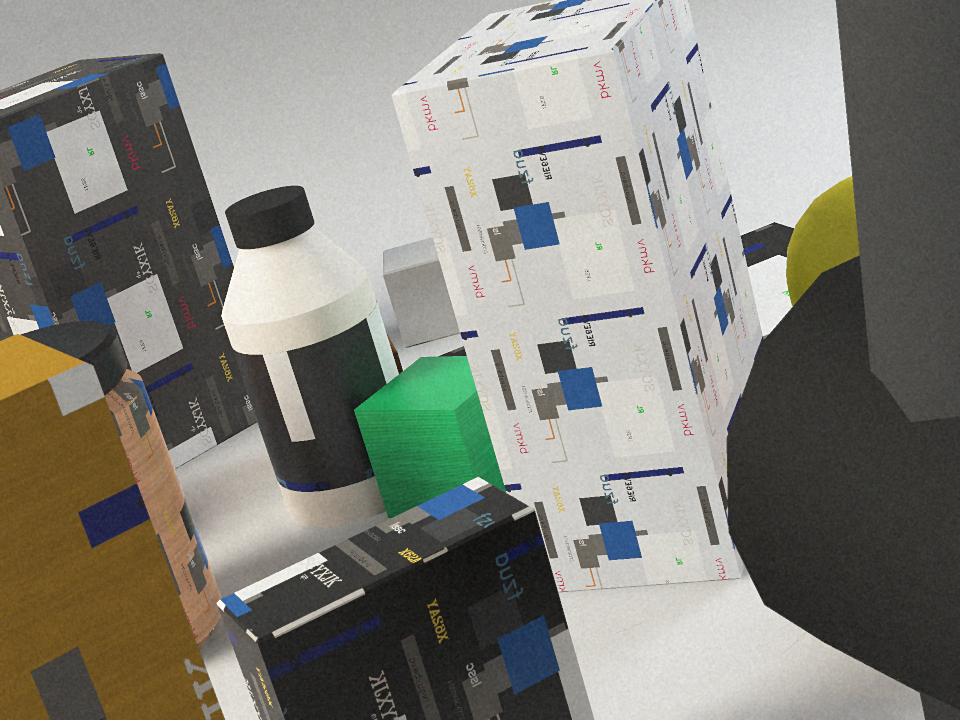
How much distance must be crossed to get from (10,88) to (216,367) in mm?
148

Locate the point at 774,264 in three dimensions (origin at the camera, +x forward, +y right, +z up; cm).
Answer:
(74.4, 12.8, 4.1)

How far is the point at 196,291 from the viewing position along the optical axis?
0.74 meters

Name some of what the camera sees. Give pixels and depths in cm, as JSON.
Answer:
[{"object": "box", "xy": [121, 237], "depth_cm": 70.9}]

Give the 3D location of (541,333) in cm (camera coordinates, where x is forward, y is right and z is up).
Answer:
(51.0, 1.8, 0.8)

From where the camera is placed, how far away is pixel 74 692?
28.7 cm

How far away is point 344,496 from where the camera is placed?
63.5 cm

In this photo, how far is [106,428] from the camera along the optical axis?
0.28m

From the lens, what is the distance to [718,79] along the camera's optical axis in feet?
3.70

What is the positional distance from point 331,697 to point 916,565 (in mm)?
166

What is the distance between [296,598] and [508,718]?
62 mm

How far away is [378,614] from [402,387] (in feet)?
0.79

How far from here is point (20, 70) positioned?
2.15 m

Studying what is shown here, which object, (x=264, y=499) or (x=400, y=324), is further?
(x=400, y=324)

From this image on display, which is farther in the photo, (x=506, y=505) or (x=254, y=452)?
(x=254, y=452)

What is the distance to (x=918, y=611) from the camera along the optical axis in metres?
0.27

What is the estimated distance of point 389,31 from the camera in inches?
65.62

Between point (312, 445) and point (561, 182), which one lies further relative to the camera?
point (312, 445)
